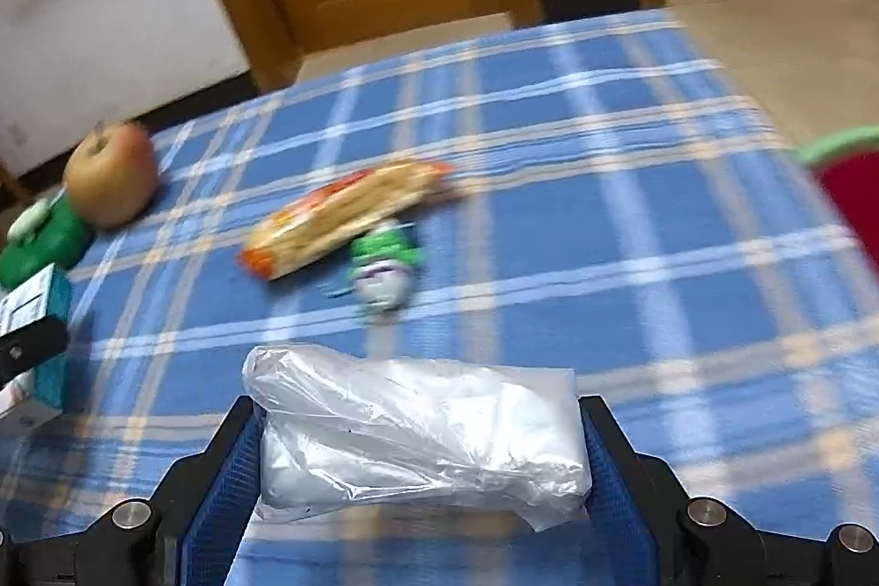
In the real world, the longest dimension of the orange snack wrapper at (337, 212) is about 9.4 cm.
The real-world width of the orange snack wrapper at (337, 212) is close to 2.7 cm.
The image puts the orange snack wrapper at (337, 212) at a depth of 22.8 cm.
The 3D distance between the apple at (112, 173) and the orange snack wrapper at (337, 212) comes to 18.0 cm.
